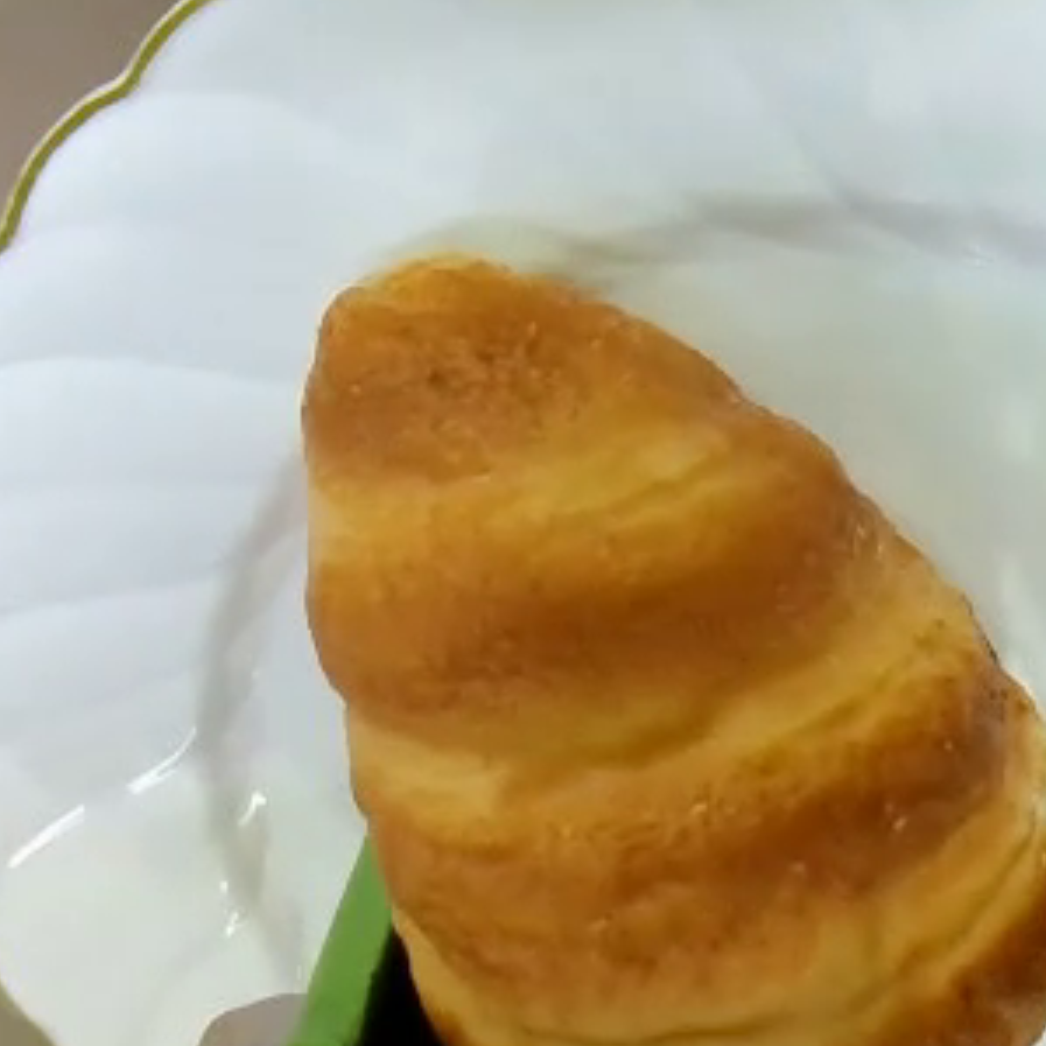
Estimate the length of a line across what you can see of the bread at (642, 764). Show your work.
Actual span ≈ 6.0 cm
Edges: (400, 929), (932, 568)
Span in the image = √((932 - 400)² + (929 - 568)²) = 643 px
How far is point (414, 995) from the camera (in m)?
0.116
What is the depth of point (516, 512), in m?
0.099
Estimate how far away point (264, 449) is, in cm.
12.3
